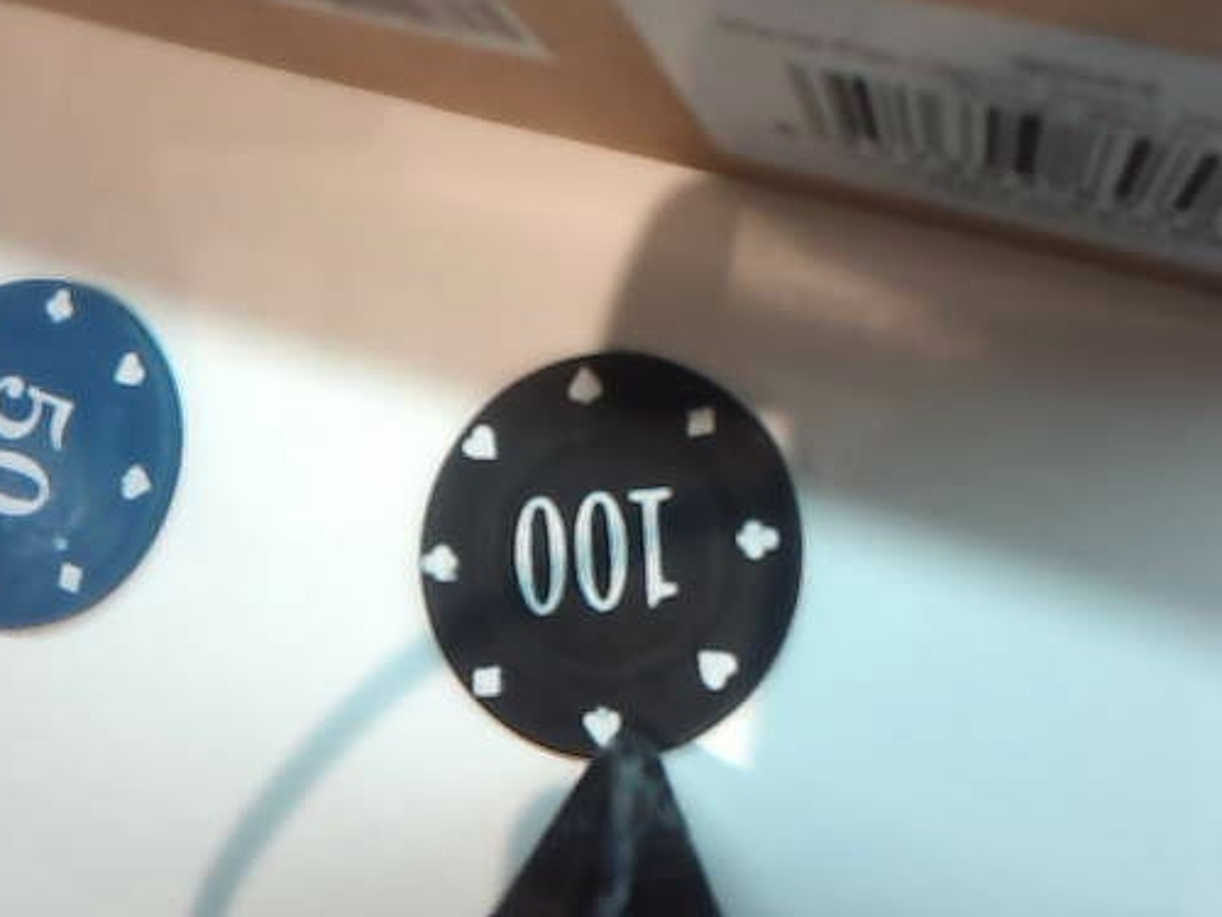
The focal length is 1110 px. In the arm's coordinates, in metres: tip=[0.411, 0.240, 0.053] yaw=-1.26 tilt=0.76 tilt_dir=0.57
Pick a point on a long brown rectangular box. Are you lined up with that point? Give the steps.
Long brown rectangular box: pixel (1191, 50)
Spot straight below the gripper: (661, 738)
Offset right in the image ≈ 0.042 m
Offset up in the image ≈ 0.043 m
Image right, in the arm's axes = (cos(yaw), sin(yaw)) = (cos(-1.26), sin(-1.26)) = (0.306, -0.952)
Image up, in the arm's axes = (-sin(yaw), cos(yaw)) = (0.952, 0.306)
Move = offset right × image right + offset up × image up = 0.042 × (0.306, -0.952) + 0.043 × (0.952, 0.306) = (0.054, -0.027) m
Target = tip + move = (0.411, 0.240) + (0.054, -0.027) = (0.465, 0.213) m
Length of the move = √(0.054² + (-0.027)²) = 0.060 m
Lined up (within 0.02 m)? 0.060 ≥ 0.02, so no
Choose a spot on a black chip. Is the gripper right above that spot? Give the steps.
Black chip: pixel (609, 563)
Spot straight below the gripper: (661, 738)
Offset right in the image ≈ -0.006 m
Offset up in the image ≈ 0.015 m
Image right, in the arm's axes = (cos(yaw), sin(yaw)) = (cos(-1.26), sin(-1.26)) = (0.306, -0.952)
Image up, in the arm's axes = (-sin(yaw), cos(yaw)) = (0.952, 0.306)
Move = offset right × image right + offset up × image up = -0.006 × (0.306, -0.952) + 0.015 × (0.952, 0.306) = (0.012, 0.010) m
Target = tip + move = (0.411, 0.240) + (0.012, 0.010) = (0.423, 0.250) m
Length of the move = √(0.012² + 0.010²) = 0.016 m
Lined up (within 0.02 m)? 0.016 < 0.02, so yes
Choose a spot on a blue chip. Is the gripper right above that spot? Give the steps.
Blue chip: pixel (62, 429)
Spot straight below the gripper: (661, 738)
Offset right in the image ≈ -0.069 m
Offset up in the image ≈ 0.028 m
Image right, in the arm's axes = (cos(yaw), sin(yaw)) = (cos(-1.26), sin(-1.26)) = (0.306, -0.952)
Image up, in the arm's axes = (-sin(yaw), cos(yaw)) = (0.952, 0.306)
Move = offset right × image right + offset up × image up = -0.069 × (0.306, -0.952) + 0.028 × (0.952, 0.306) = (0.006, 0.074) m
Target = tip + move = (0.411, 0.240) + (0.006, 0.074) = (0.417, 0.314) m
Length of the move = √(0.006² + 0.074²) = 0.074 m
Lined up (within 0.02 m)? 0.074 ≥ 0.02, so no
